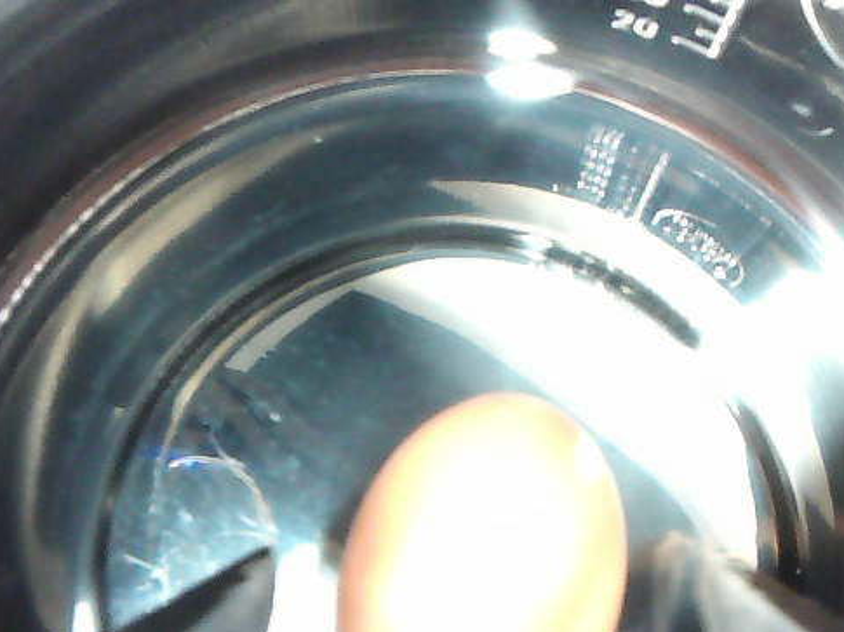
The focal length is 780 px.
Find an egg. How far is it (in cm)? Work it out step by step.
Pixel: (484, 566)
Opposite edges: (343, 555), (617, 624)
Size in pixels = √((617 - 343)² + (624 - 555)²) = 283 px
True size ≈ 4.2 cm
Distance from the camera = focal length × true size / size in pixels = 780 × 4.2 / 283 = 11.6 cm
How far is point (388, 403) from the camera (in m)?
0.160
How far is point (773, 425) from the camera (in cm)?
15.9
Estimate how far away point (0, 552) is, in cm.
13.9
